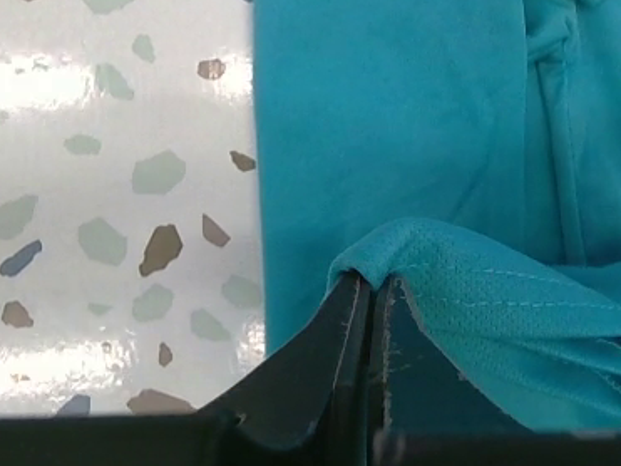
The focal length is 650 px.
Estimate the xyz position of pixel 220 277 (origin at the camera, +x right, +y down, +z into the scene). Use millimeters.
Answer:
(-33, 16, 253)

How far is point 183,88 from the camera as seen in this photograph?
242 mm

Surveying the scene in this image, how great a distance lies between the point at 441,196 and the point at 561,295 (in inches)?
4.22

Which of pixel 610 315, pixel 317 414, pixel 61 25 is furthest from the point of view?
pixel 61 25

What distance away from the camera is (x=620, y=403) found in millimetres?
153

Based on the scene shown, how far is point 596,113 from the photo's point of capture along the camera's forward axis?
0.256 m

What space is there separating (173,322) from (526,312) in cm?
14.7

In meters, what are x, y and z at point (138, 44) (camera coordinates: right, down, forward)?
(-0.061, -0.067, 0.238)

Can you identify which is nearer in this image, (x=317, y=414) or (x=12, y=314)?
(x=317, y=414)

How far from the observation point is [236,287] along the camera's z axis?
25.4 centimetres

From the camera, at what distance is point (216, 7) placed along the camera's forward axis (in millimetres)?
240

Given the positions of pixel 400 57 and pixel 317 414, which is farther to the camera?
pixel 400 57

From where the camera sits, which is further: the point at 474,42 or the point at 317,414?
the point at 474,42

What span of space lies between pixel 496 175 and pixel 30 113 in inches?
6.67

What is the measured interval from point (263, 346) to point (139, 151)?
0.281ft

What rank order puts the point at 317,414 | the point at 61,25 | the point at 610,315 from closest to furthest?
1. the point at 317,414
2. the point at 610,315
3. the point at 61,25

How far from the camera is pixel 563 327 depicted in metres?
0.144

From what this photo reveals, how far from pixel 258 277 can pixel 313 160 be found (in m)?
0.049

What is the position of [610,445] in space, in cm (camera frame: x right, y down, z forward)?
(1.5, 1.1, 3.2)

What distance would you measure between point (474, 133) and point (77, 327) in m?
0.161

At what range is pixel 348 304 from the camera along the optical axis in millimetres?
120

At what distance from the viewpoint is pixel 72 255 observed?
246 mm

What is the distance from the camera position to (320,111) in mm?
244
